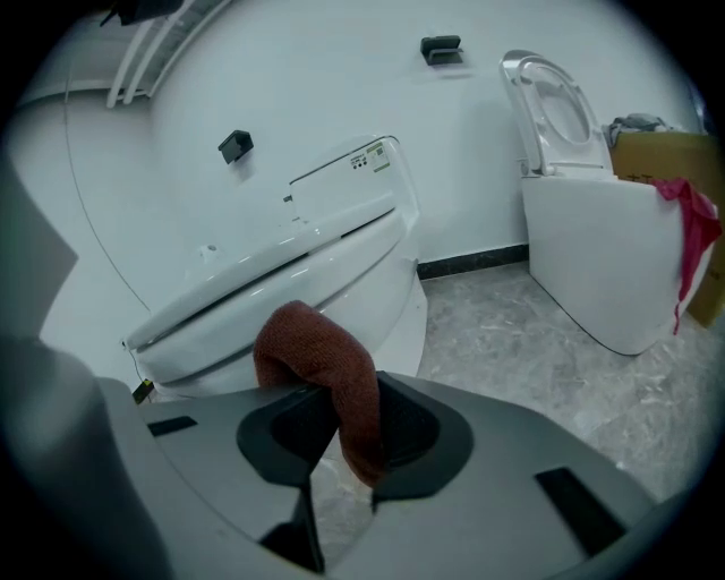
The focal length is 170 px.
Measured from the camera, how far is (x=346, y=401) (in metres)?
0.078

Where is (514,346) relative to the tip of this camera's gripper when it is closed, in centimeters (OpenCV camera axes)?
(45.2, 11.7, 27.3)

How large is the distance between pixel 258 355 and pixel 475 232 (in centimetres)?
92.6

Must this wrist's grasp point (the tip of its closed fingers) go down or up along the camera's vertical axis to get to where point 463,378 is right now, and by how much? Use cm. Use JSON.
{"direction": "down", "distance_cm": 18.4}

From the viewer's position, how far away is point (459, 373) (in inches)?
15.37

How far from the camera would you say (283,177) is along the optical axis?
0.764 m

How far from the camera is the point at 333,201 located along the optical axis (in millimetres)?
475

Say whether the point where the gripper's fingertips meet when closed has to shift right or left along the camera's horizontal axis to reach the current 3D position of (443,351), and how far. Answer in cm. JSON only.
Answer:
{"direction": "right", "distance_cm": 25.7}

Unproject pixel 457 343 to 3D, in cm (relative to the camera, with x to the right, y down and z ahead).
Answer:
(29.9, 17.6, 47.7)

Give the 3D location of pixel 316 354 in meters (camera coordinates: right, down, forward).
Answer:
(-0.022, 0.032, 0.078)

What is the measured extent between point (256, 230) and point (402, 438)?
119.7cm

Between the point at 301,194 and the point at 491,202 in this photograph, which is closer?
the point at 301,194

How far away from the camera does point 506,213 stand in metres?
0.626

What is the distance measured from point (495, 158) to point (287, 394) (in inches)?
39.02

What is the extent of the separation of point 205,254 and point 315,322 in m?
1.086

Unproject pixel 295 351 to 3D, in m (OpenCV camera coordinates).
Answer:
(-0.033, 0.032, 0.079)

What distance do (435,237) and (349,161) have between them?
21.28 inches

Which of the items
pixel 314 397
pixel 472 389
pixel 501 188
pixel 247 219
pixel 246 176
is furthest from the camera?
pixel 247 219

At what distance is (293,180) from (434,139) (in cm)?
61.0

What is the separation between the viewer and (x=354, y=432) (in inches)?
3.17

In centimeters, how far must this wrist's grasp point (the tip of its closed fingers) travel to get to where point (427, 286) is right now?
80.2

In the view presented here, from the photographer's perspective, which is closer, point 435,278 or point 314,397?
point 314,397

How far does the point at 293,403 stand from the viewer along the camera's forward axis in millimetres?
59

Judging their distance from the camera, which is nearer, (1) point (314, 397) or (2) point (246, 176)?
(1) point (314, 397)

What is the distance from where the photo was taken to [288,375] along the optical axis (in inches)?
3.40

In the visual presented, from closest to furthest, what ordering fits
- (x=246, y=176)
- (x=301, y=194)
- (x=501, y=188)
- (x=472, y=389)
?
(x=472, y=389), (x=301, y=194), (x=501, y=188), (x=246, y=176)

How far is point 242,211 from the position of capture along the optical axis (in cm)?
89.8
